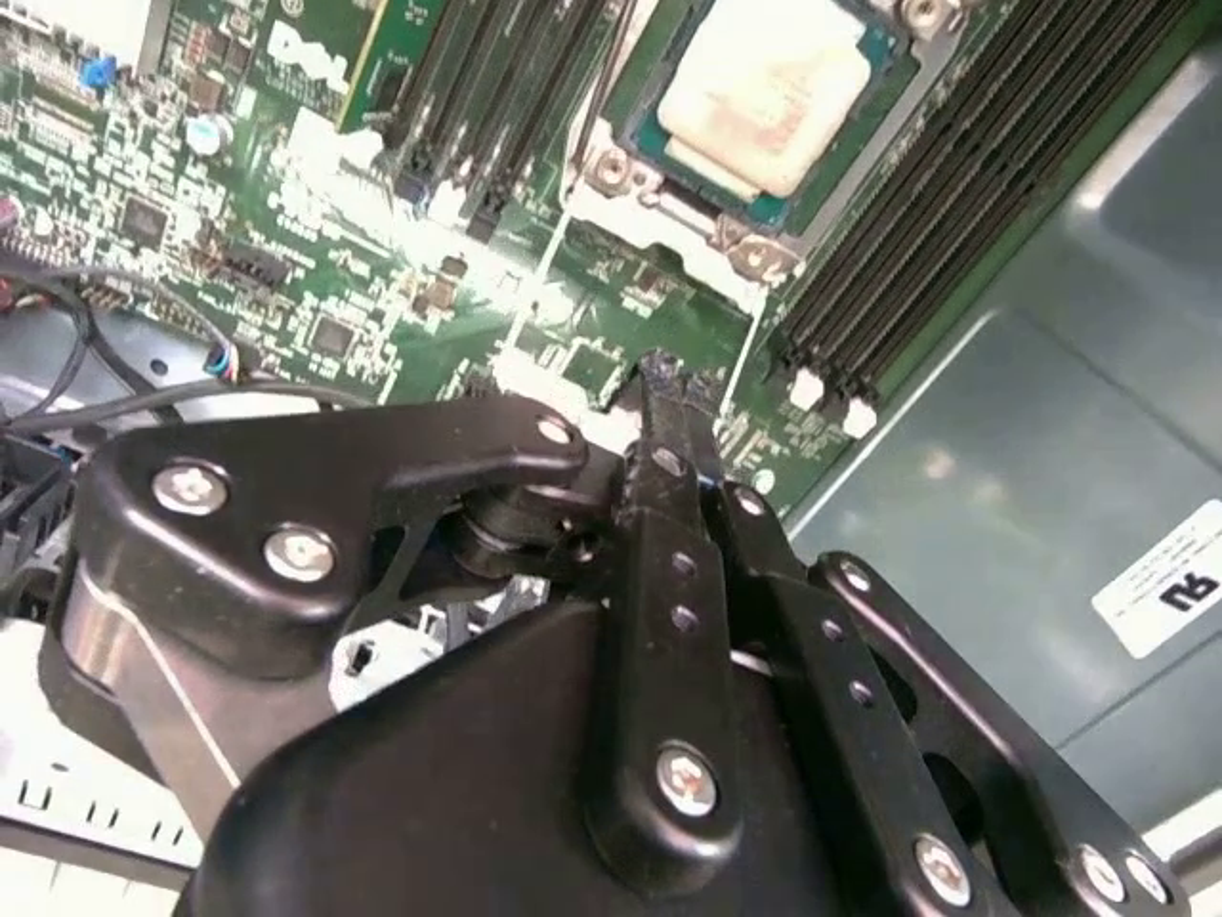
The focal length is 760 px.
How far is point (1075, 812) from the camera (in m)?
0.09
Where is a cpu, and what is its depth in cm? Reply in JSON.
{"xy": [764, 86], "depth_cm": 18.7}
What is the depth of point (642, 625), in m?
0.08
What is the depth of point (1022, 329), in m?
0.21
